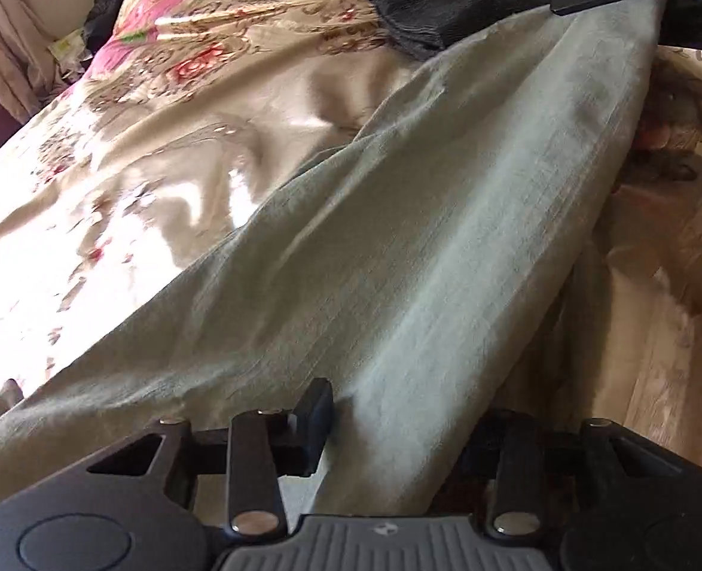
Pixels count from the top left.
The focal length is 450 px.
Estimate the distance from the camera to the floral bedspread @ 143,159. Measure in metres.
Around 0.406 m
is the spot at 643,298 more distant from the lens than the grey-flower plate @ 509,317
Not in the image
Which has more distance from the camera: the spot at 287,290 or the spot at 187,18?
The spot at 187,18
